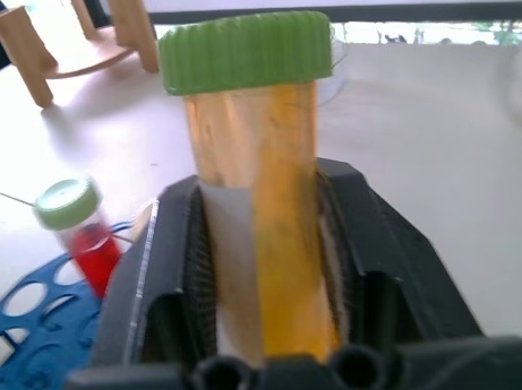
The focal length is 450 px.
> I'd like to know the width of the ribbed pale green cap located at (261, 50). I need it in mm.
Something like 12 millimeters.
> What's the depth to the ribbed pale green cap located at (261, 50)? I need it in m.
It's roughly 0.073 meters from the lens.
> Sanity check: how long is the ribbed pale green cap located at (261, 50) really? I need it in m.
That's around 0.030 meters.
